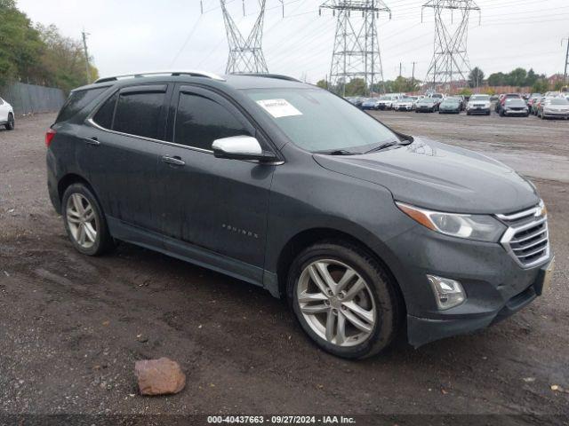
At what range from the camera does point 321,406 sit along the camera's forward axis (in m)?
2.87

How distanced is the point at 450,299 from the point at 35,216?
579cm

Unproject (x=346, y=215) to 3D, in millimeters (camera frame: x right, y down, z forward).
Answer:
(373, 13, 3094)

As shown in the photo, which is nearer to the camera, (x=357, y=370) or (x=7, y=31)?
(x=357, y=370)

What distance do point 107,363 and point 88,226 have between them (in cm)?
216

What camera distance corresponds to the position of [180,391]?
9.80ft

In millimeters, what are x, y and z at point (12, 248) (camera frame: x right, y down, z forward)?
(-2907, 384, 5473)

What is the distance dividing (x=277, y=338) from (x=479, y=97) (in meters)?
40.5

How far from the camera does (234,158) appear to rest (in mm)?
3510

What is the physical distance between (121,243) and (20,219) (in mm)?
1938

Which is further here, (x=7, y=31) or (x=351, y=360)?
(x=7, y=31)

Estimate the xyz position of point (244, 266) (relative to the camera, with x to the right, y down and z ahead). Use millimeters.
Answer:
(-289, 393, 3744)

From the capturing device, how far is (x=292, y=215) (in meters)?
3.35

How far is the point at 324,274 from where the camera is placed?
3.30 meters

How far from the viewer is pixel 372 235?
301cm

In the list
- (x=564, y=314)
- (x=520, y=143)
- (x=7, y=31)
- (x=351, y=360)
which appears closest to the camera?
(x=351, y=360)

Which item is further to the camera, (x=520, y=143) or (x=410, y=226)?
(x=520, y=143)

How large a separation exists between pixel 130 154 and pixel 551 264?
11.0 ft

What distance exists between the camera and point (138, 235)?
4535mm

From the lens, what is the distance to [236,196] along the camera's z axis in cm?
366

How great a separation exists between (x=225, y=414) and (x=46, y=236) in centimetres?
403

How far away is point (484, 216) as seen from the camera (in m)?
2.94

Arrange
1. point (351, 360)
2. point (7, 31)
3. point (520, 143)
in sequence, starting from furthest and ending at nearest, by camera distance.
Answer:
point (7, 31), point (520, 143), point (351, 360)
